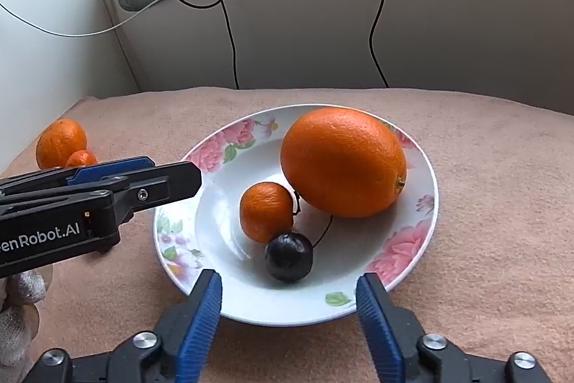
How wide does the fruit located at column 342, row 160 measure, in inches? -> 2.8 inches
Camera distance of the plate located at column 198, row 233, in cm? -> 19.8 centimeters
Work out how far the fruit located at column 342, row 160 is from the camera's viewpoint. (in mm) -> 163 millimeters
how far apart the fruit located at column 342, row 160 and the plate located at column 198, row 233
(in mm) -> 101 millimeters
